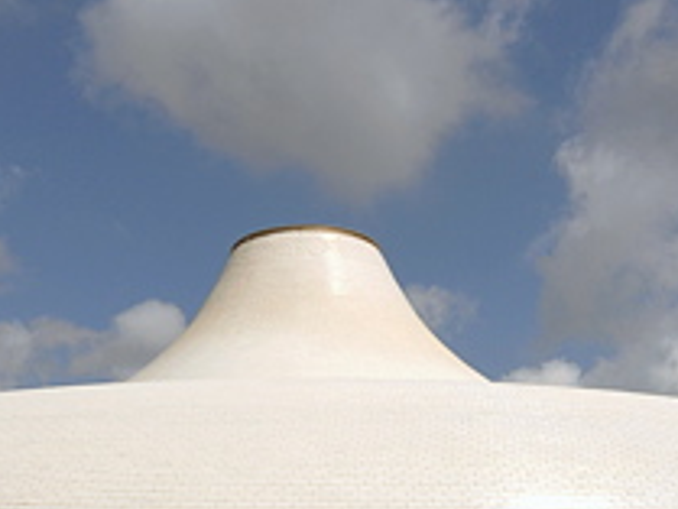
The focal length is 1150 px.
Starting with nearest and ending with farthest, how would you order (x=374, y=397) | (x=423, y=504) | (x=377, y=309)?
(x=423, y=504) < (x=374, y=397) < (x=377, y=309)

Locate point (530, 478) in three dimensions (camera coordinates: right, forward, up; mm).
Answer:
(1754, 10539, -2076)

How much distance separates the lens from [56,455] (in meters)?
11.0

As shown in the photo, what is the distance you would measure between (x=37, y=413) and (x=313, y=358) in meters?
7.06

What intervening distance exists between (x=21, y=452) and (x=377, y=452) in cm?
351

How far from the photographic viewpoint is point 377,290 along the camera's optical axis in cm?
2128

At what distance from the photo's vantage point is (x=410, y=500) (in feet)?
33.0

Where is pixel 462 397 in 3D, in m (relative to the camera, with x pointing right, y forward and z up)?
(1.33, 12.48, -1.57)

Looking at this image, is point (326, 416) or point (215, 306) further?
point (215, 306)

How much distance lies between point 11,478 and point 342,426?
3.23 meters

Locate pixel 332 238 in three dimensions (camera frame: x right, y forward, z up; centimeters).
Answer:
(-14, 2163, 26)

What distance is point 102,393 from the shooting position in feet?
43.5

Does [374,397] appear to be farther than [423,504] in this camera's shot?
Yes

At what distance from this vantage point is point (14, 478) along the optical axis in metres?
10.7

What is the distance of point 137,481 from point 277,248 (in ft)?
37.1

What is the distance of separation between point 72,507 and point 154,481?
2.51 ft

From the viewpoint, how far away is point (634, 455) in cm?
1122

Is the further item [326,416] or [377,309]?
[377,309]

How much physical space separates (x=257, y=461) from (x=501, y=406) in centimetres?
290

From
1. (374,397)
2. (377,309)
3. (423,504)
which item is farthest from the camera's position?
(377,309)

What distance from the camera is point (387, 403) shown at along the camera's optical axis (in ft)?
39.6

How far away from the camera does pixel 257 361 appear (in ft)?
61.1

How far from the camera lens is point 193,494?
33.5ft
